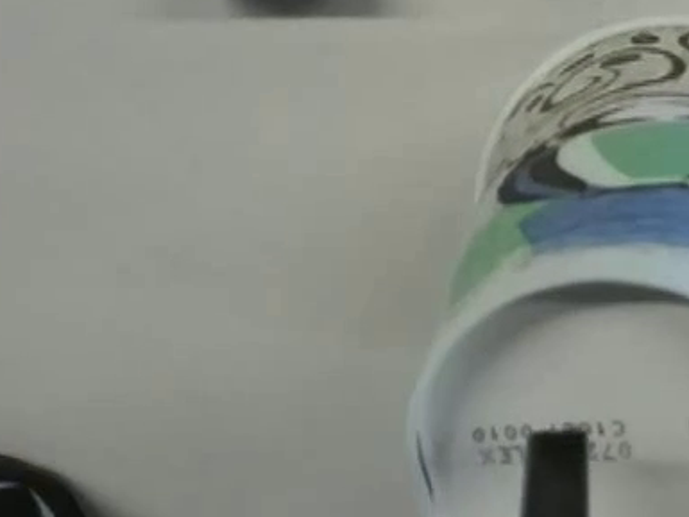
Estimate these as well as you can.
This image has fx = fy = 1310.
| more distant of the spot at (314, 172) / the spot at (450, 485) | the spot at (314, 172) |
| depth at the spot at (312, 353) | 317 mm |
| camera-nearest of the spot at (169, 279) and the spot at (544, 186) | the spot at (544, 186) |
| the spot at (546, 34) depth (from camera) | 273 mm |
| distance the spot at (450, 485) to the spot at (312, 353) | 135 mm |
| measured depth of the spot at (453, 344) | 177 mm |
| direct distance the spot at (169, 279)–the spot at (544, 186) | 142 mm |
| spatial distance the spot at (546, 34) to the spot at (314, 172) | 62 mm |
